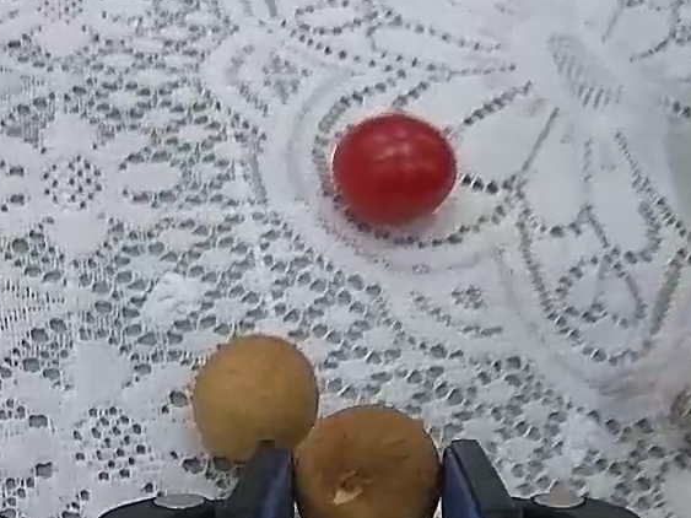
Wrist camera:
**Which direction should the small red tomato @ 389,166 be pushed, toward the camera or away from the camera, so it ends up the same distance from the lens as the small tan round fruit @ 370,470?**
toward the camera

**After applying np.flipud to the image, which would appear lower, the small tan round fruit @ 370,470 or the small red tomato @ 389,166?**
the small red tomato

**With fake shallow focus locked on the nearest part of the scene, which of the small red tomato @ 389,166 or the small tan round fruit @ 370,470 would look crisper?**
the small tan round fruit

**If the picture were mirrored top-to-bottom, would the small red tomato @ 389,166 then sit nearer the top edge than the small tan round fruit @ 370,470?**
no

